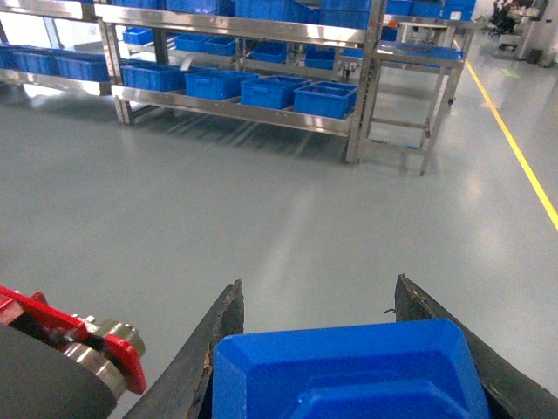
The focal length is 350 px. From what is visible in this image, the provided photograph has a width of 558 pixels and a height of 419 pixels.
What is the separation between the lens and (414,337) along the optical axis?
7.4 centimetres

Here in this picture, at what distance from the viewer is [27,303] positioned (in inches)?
16.71

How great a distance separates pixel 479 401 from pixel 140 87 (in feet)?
10.061

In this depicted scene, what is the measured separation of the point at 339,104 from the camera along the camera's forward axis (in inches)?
91.81

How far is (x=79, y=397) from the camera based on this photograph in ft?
1.175

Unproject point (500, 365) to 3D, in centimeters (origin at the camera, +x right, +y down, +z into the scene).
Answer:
(3.9, 2.7, 6.5)

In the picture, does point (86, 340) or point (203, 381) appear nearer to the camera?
point (203, 381)

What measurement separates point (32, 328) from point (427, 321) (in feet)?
1.672

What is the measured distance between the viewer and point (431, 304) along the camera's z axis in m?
0.087

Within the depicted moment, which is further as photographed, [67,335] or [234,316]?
[67,335]

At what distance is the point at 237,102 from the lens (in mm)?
2605

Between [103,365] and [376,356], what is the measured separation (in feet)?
1.375

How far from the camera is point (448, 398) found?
0.066 metres

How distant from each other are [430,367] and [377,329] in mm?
14

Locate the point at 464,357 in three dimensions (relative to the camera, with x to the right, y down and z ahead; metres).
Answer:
(0.033, 0.026, 0.064)

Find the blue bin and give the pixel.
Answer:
(324, 98)

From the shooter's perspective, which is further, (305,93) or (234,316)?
(305,93)

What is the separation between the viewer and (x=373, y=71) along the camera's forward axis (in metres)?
2.300
